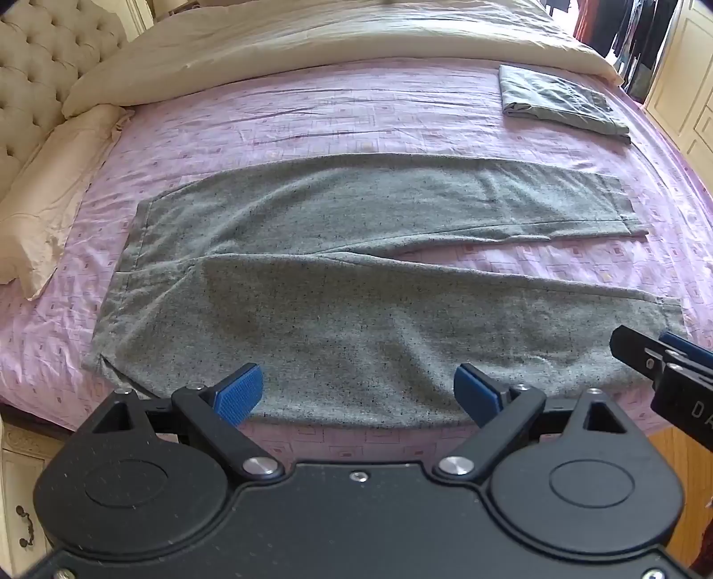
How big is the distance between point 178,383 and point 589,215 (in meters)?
0.608

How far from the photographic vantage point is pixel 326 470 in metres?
0.061

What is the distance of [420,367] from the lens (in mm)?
343

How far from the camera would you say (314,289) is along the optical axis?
0.385 meters

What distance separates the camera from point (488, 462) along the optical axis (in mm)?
63

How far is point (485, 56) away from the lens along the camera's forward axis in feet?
2.228

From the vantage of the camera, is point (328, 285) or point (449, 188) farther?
point (449, 188)

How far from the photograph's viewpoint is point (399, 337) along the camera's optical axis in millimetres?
360

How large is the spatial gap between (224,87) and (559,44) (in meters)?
0.980

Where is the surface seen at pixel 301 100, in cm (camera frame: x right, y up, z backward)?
(-12.2, 41.1, -62.2)

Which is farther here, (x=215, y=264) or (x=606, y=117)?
(x=606, y=117)

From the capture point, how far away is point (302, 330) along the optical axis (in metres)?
0.371

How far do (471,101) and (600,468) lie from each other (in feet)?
2.316

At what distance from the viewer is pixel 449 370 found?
343mm

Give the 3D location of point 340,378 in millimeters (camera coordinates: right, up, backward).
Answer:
(-19, -89, -343)

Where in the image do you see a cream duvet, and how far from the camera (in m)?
(311, 45), 0.676 m

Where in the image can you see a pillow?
(48, 191)

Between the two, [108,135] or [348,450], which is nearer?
[348,450]

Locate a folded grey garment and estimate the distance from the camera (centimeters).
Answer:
(561, 100), 53.2 centimeters

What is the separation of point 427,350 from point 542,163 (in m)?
0.397

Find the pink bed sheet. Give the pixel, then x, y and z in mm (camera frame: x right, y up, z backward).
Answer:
[311, 116], at (-92, 345, -583)
